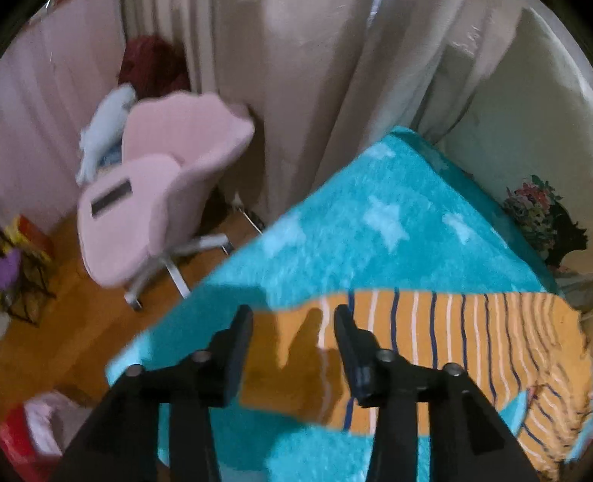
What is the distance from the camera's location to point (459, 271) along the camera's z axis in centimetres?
20.8

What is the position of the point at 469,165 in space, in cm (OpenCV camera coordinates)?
(25.2, -11.3, 26.3)

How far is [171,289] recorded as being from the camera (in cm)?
95.2

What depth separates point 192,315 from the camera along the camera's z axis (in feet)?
0.52

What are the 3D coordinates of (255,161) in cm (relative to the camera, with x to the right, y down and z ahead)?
(-12.4, -24.4, 68.6)

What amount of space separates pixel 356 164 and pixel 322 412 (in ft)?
0.81

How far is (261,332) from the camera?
0.511 ft

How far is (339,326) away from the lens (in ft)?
0.34

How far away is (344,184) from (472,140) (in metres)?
0.21

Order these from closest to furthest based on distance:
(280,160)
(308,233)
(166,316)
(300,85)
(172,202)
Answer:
(166,316) < (308,233) < (300,85) < (172,202) < (280,160)

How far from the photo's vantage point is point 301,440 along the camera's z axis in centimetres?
12.3

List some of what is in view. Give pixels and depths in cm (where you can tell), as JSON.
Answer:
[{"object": "pink swivel chair", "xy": [156, 208]}, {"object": "wooden floor", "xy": [68, 337]}, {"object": "blanket", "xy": [373, 223], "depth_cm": 21.8}]

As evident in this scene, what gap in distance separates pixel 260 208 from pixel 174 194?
438mm

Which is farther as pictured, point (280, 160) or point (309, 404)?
point (280, 160)

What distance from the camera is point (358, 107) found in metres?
0.32

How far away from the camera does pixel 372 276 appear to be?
0.628 feet

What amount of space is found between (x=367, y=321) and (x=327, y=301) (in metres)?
0.04

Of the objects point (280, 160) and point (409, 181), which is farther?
point (280, 160)
